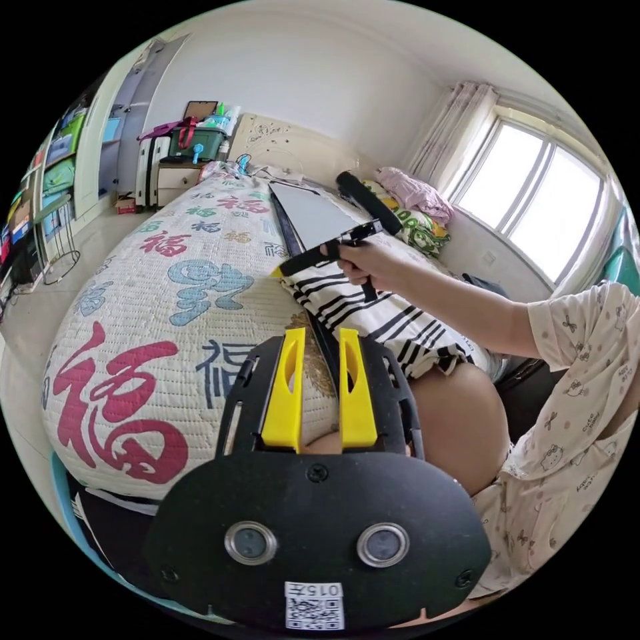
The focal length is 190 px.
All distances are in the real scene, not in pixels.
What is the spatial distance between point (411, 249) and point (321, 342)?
1.660 m

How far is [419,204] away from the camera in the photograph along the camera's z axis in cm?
154.2

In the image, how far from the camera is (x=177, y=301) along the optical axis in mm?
290

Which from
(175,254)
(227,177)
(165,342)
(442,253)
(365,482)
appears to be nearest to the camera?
(365,482)

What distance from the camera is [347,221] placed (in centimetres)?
112.0

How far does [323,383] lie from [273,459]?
25.8 cm

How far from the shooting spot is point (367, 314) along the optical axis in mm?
428

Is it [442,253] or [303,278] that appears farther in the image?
[442,253]

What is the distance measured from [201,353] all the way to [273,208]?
0.898 metres

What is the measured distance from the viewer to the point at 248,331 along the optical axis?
12.55 inches

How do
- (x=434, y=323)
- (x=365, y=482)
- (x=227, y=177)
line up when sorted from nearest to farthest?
(x=365, y=482), (x=434, y=323), (x=227, y=177)

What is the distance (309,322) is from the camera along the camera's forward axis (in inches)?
15.26

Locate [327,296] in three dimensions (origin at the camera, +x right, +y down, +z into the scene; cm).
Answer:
(1.2, -6.7, 41.1)

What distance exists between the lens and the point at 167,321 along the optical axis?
0.253m

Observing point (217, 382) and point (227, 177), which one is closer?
point (217, 382)

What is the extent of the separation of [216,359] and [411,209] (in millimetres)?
2133

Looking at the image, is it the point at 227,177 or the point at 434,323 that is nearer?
the point at 434,323

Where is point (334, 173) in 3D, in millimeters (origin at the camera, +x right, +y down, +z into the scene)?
(176, -2181, 2149)

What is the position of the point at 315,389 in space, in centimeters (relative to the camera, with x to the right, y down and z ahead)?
(-1.1, 9.9, 29.0)

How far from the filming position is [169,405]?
180 millimetres

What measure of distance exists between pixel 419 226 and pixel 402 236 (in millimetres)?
214

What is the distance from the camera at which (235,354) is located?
27.7 centimetres

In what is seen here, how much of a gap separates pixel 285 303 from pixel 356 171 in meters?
2.923
